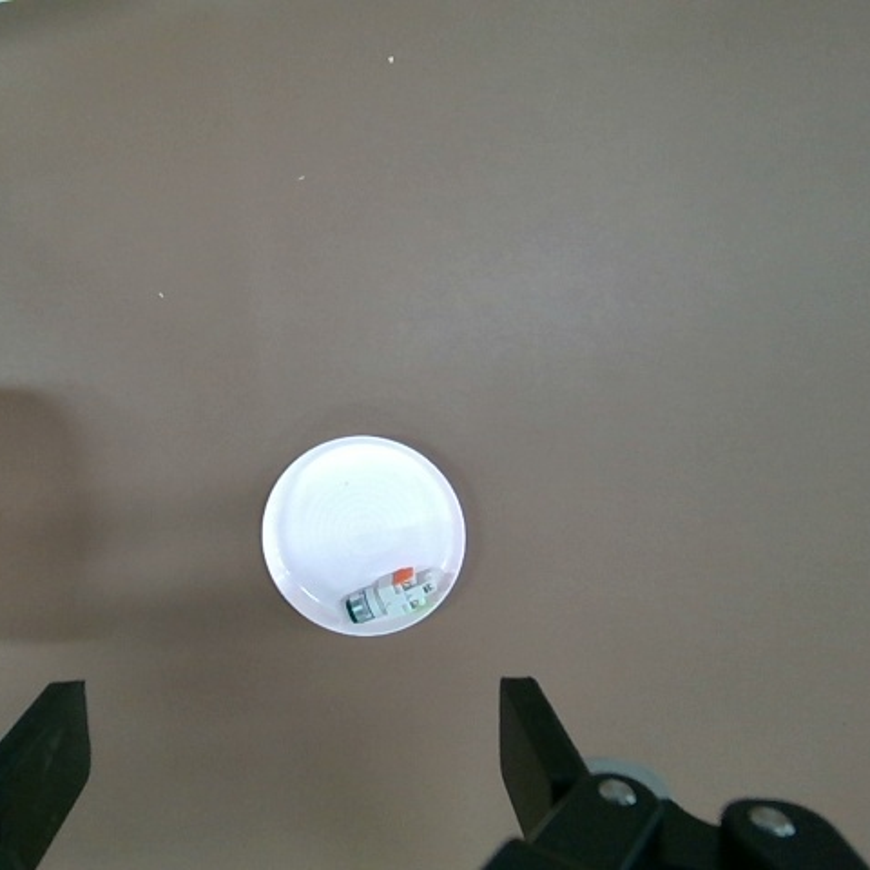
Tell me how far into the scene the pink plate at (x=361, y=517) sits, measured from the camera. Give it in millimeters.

roughly 646 mm

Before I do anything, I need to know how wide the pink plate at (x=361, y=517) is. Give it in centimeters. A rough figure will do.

roughly 18 cm

